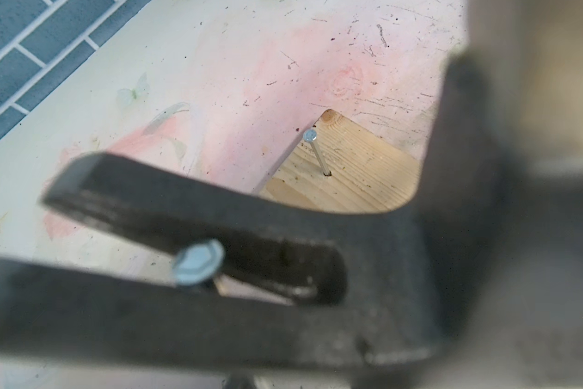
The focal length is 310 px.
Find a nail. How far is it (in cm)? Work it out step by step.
Pixel: (309, 135)
Edge pixels: (307, 129), (324, 175)
Size in pixels = sqrt((324 - 307)^2 + (175 - 129)^2) = 49 px
Actual size ≈ 3.1 cm
Depth = focal length * actual size / size in pixels = 310 * 3.1 / 49 = 19.6 cm
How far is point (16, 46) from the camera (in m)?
0.362
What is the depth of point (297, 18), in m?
0.315
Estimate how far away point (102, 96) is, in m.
0.351
